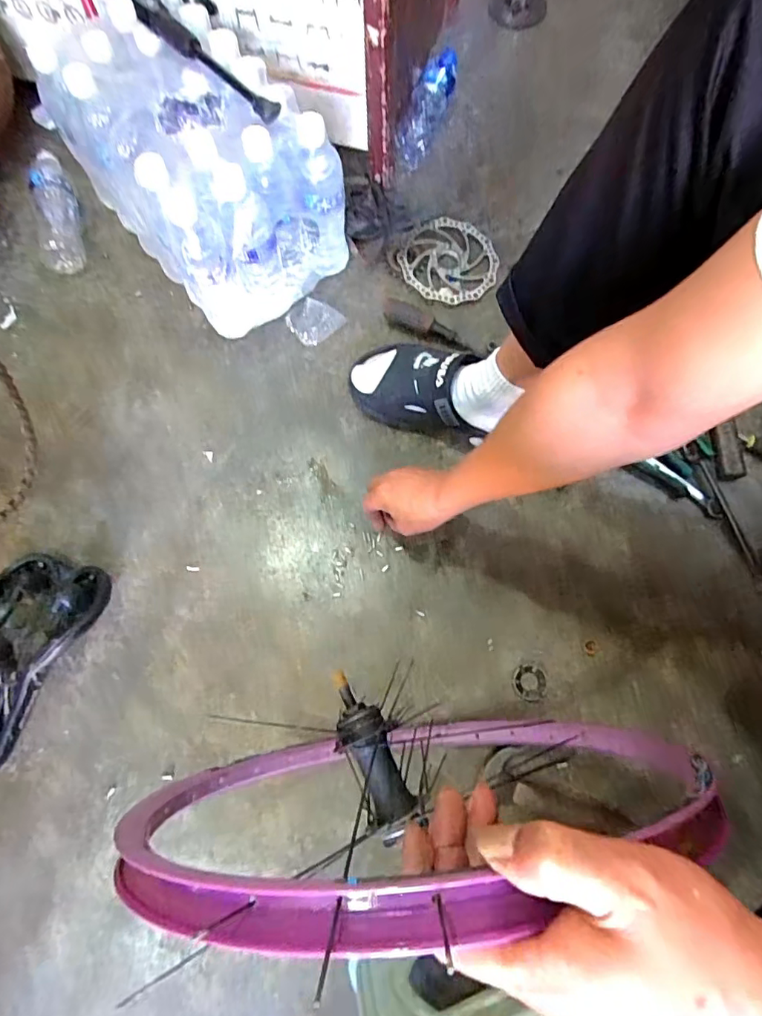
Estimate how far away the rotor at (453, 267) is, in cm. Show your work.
Opposite edges: (394, 261), (499, 261)
True size ≈ 16.0 cm
Size in pixels = 499 - 394 = 105 px
Focal length ≈ 520 px
Distance = focal length × true size / size in pixels = 520 × 16.0 / 105 = 79.2 cm
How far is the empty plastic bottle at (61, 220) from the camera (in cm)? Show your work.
Opposite edges: (46, 150), (69, 275)
True size ≈ 19.6 cm
Size in pixels = √((69 - 46)² + (275 - 150)²) = 127 px
Distance = focal length × true size / size in pixels = 520 × 19.6 / 127 = 80.3 cm
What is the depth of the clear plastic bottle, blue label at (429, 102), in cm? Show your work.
Opposite edges: (452, 48), (402, 169)
True size ≈ 21.5 cm
Size in pixels = √((452 - 402)² + (169 - 48)²) = 131 px
Distance = focal length × true size / size in pixels = 520 × 21.5 / 131 = 85.3 cm
